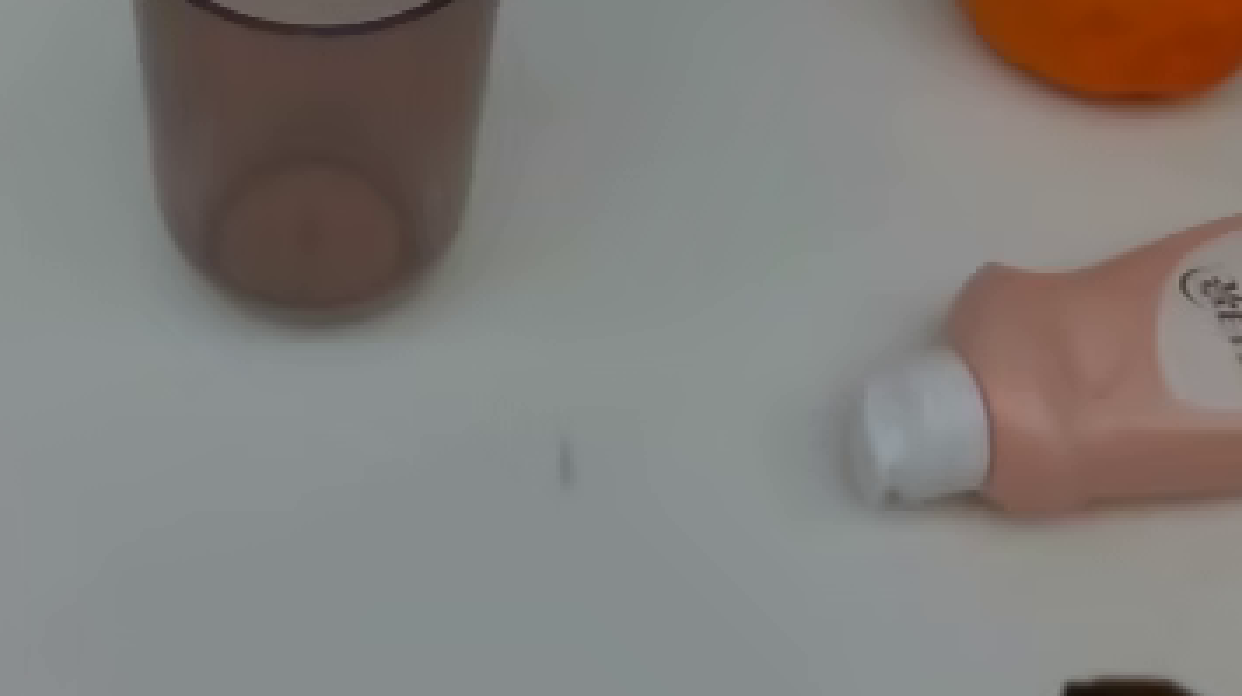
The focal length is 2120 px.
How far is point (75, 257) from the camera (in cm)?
45.3
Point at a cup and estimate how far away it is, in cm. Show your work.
Position in the image: (316, 36)
Opposite edges: (138, 38), (491, 38)
Size in the image = 491 - 138 = 353 px
Physical size ≈ 6.4 cm
Depth = focal length · physical size / size in the image = 2120 · 6.4 / 353 = 38.4 cm
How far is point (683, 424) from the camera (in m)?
0.43
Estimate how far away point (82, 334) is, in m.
0.44
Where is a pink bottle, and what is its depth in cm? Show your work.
Position in the image: (1166, 407)
Opposite edges: (1136, 250), (1167, 500)
Size in the image = √((1167 - 1136)² + (500 - 250)²) = 252 px
Physical size ≈ 4.9 cm
Depth = focal length · physical size / size in the image = 2120 · 4.9 / 252 = 41.2 cm
